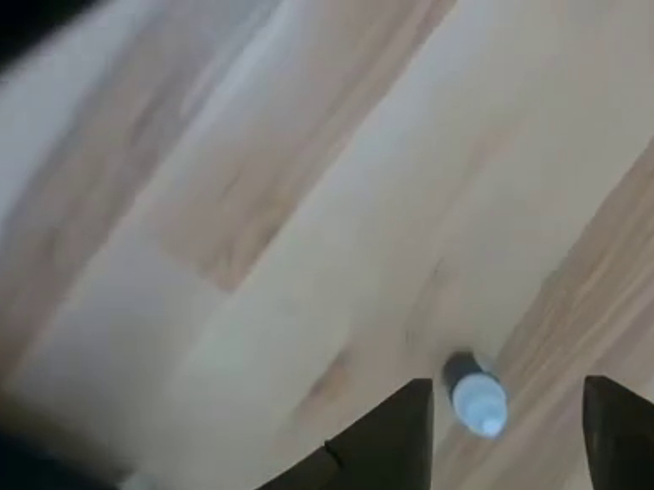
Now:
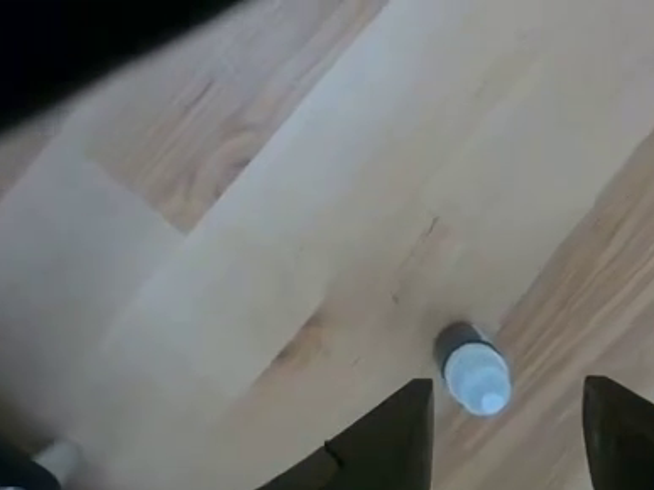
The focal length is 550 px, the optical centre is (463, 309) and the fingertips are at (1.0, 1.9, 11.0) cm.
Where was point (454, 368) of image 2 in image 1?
[460, 394]
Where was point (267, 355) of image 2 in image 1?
[303, 389]
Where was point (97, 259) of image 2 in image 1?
[158, 322]
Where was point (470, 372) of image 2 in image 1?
[473, 398]
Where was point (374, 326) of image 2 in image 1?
[391, 360]
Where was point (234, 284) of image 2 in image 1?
[271, 333]
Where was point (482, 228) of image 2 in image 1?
[478, 273]
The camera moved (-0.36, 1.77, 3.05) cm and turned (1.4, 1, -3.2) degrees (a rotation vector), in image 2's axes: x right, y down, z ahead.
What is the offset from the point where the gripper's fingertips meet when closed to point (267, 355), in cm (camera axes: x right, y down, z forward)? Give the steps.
Match in image 1: (303, 389)
Lens distortion: small
With the camera's turn undone = (303, 389) rotated by (-1.4, -1, 3.2) degrees = (287, 394)
Shift in y = 394 - 355 = 39 px
Pixels from centre = 394 - 309 = 85 px
Depth = (focal length * move down - pixels from centre * move ahead) / shift = (550 * 1.77 - 85 * 3.05) / 39 = (973.5 - 259.25) / 39 = 714.25 / 39 = 18.3 cm
Right of the camera = (x - centre x) * depth / focal length = (267 - 463) * 18.3 / 550 = -6.5 cm
Down from the camera = (y - centre y) * depth / focal length = (355 - 309) * 18.3 / 550 = 1.5 cm
Offset = (right, down, depth) - fingertips = (-6.5, 1.5, 18.3) - (1.0, 1.9, 11.0) = (-7.5, -0.4, 7.3) cm
Between the fingers? no
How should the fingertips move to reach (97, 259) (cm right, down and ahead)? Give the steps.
Match in image 1: (158, 322)
Lens distortion: small
With the camera's turn undone = (158, 322) rotated by (-1.4, -1, 3.2) degrees = (145, 318)
Shift in y = 318 - 259 = 59 px
Pixels from centre = 318 - 309 = 9 px
Depth = (focal length * move down - pixels from centre * move ahead) / shift = (550 * 1.77 - 9 * 3.05) / 59 = (973.5 - 27.45) / 59 = 946.05 / 59 = 16.0 cm
Right of the camera: about -10.8 cm
Down from the camera: about -1.5 cm
Offset = (right, down, depth) - fingertips = (-10.8, -1.5, 16.0) - (1.0, 1.9, 11.0) = (-11.8, -3.4, 5.0) cm
Between the fingers? no
